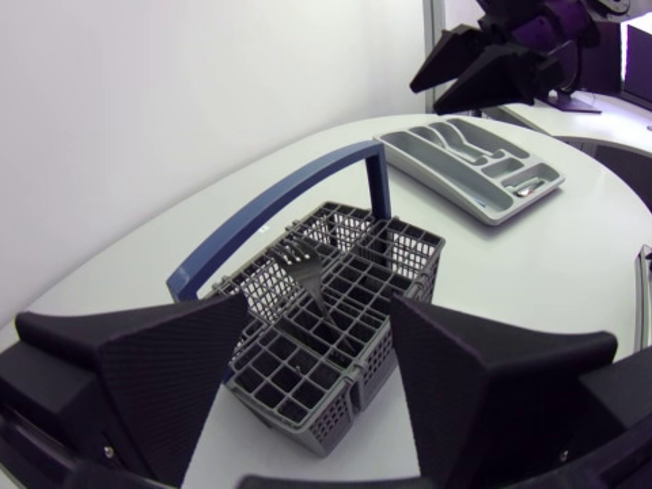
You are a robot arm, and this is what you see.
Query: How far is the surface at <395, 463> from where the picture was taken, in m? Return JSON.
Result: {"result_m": 0.229}
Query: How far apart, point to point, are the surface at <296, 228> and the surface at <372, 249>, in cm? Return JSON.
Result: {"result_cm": 8.5}
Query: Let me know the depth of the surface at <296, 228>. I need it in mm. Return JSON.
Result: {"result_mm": 323}
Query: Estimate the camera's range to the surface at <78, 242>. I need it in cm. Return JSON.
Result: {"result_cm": 51.2}
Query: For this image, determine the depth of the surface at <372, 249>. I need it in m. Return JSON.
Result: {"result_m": 0.288}
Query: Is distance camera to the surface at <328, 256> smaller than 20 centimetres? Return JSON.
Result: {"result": false}
